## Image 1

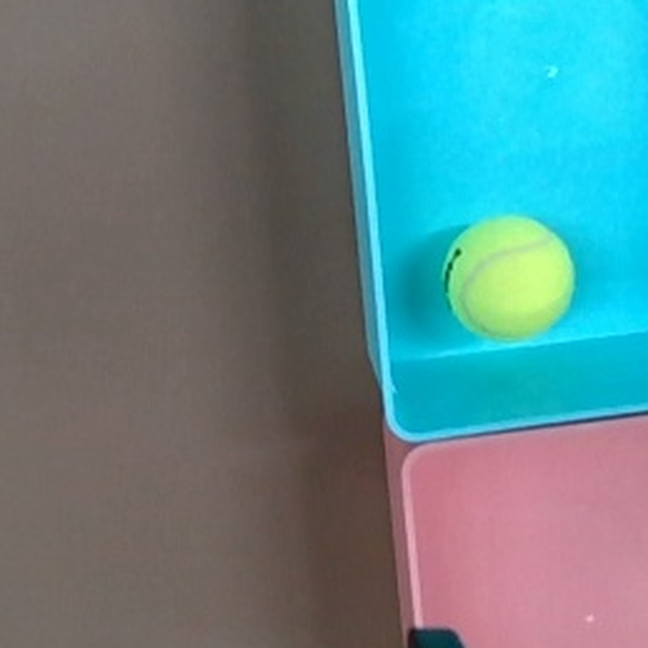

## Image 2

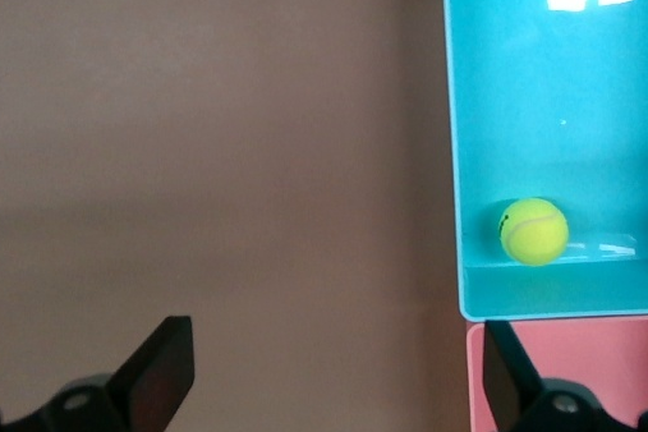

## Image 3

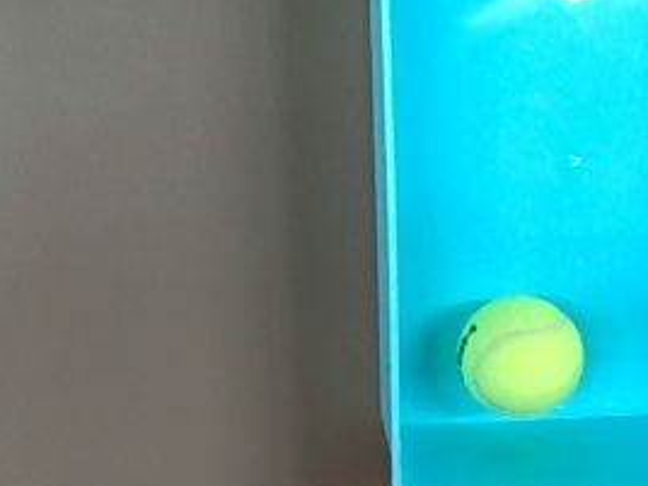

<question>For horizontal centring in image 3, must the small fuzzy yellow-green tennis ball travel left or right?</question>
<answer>left</answer>
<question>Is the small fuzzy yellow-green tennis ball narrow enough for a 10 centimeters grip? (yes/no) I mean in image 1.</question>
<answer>yes</answer>
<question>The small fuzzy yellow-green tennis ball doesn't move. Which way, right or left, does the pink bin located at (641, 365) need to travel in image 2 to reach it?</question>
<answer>left</answer>
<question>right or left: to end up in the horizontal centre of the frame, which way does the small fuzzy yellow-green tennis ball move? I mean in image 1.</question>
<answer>left</answer>
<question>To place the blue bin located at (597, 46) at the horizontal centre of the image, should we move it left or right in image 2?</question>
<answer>left</answer>
